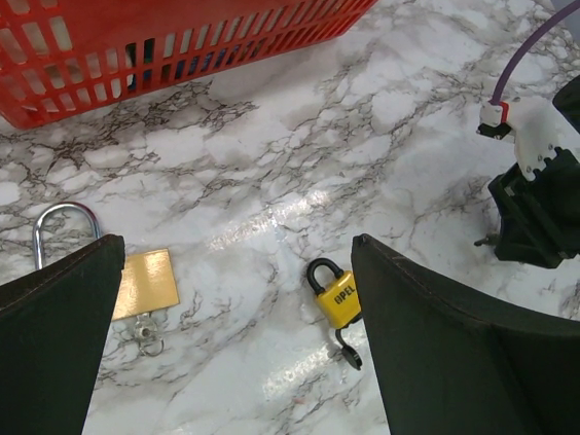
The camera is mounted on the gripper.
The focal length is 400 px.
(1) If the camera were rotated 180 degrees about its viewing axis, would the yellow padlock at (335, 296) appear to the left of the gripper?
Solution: Yes.
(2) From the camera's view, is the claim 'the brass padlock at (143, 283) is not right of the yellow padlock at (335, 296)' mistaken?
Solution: No.
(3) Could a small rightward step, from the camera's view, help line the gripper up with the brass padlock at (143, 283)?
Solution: No.
